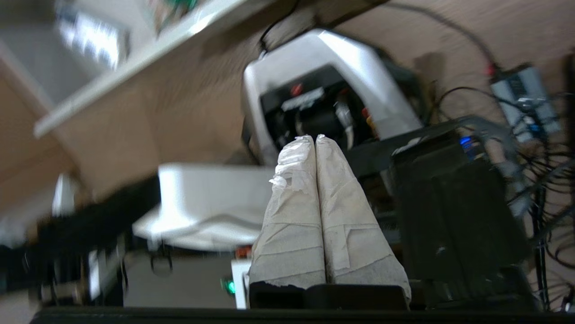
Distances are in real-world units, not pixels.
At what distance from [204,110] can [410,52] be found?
0.860 meters

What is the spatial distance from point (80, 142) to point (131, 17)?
4.932ft

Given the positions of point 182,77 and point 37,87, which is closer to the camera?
point 37,87

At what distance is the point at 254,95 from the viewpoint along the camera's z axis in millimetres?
871

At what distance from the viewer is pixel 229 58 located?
1109mm

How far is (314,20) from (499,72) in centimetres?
56.4

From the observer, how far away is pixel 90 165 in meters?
1.940

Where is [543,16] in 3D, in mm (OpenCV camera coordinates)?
(638, -374, 725)

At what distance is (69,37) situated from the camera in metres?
0.775

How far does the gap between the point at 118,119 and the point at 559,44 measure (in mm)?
1828

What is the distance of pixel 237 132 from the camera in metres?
1.281

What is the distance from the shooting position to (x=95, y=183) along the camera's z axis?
2.045 m

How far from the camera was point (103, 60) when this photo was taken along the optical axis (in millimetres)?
771

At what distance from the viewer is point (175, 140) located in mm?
1464

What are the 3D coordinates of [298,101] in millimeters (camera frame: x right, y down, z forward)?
(23, -182, 830)

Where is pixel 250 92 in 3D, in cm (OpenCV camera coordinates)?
(-12.2, -21.9, 87.1)

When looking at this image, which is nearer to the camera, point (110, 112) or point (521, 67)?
point (521, 67)

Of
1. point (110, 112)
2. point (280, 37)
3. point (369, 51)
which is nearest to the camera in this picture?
point (369, 51)

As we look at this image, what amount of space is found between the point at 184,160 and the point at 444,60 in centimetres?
124.0

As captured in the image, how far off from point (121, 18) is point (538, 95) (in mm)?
1118

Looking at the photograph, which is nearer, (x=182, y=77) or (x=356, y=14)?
(x=356, y=14)

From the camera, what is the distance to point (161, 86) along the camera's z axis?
1312mm

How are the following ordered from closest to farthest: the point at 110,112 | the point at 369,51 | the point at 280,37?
the point at 369,51
the point at 280,37
the point at 110,112
